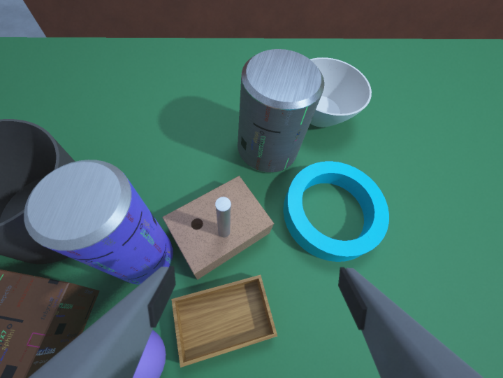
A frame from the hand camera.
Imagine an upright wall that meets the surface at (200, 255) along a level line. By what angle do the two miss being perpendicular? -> 0 deg
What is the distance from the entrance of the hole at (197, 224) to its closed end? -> 0.015 m
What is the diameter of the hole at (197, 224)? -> 0.011 m
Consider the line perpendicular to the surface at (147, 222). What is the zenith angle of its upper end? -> 90 deg
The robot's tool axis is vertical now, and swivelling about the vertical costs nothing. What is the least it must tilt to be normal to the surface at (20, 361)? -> 0 deg
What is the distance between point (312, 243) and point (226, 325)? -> 0.107 m
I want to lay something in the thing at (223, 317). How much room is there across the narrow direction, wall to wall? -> 0.045 m
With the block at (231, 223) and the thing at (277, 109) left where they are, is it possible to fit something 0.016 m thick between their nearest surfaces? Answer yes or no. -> Yes
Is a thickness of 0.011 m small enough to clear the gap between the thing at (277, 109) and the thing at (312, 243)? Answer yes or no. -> Yes
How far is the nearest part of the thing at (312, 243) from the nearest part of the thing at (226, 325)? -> 0.054 m
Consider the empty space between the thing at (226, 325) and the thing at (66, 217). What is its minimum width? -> 0.025 m
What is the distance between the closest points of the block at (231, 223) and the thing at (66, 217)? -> 0.005 m
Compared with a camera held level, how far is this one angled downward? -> 63 deg
